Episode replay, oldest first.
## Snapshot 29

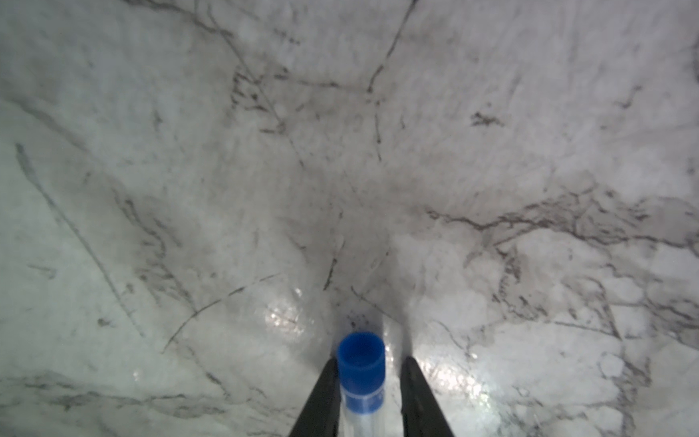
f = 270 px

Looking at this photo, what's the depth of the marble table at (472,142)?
roughly 7.2 cm

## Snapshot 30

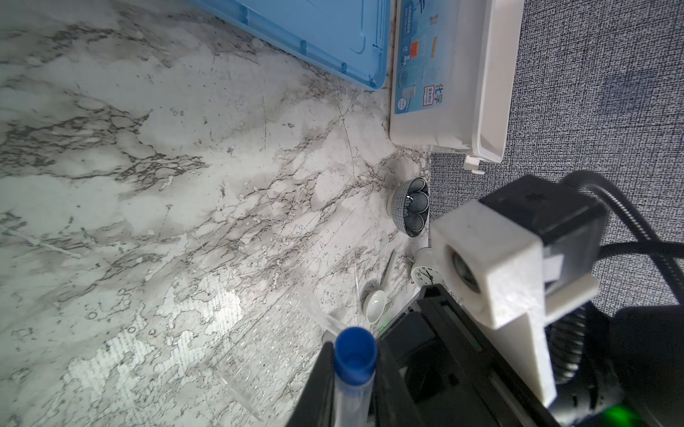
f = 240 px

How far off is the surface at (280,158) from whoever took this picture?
roughly 30.1 cm

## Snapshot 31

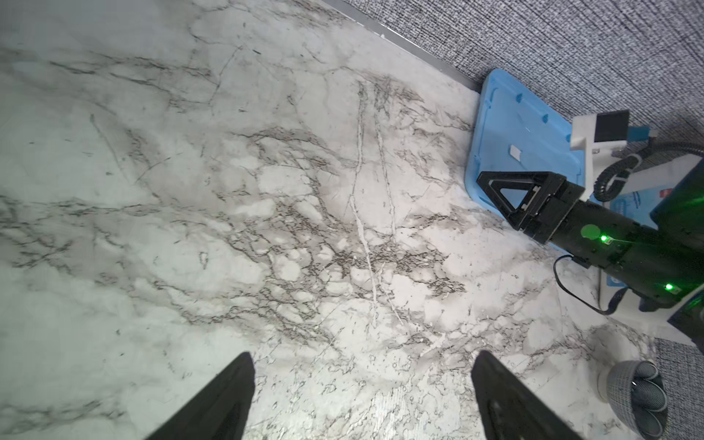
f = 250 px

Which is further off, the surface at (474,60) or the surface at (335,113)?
the surface at (474,60)

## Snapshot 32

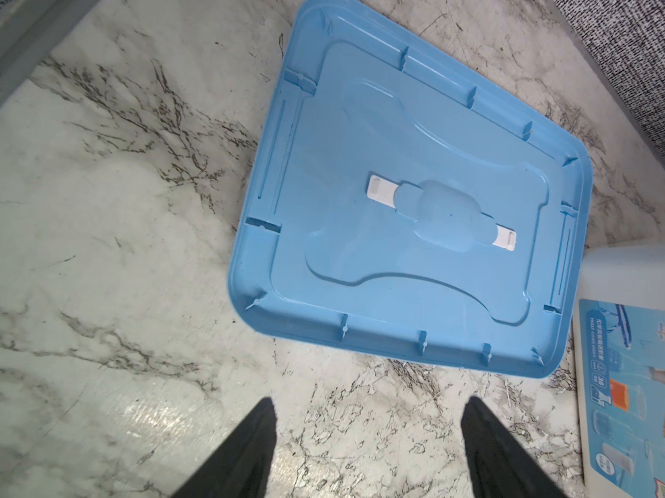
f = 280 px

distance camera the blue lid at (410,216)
roughly 23.7 cm

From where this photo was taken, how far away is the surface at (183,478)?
roughly 20.3 cm

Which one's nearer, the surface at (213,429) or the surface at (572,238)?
the surface at (213,429)

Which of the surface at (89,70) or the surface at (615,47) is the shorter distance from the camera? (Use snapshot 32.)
the surface at (89,70)

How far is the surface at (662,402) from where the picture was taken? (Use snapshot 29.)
roughly 9.4 cm

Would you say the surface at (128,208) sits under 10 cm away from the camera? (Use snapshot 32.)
no

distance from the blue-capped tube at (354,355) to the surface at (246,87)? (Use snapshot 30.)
roughly 27.4 cm

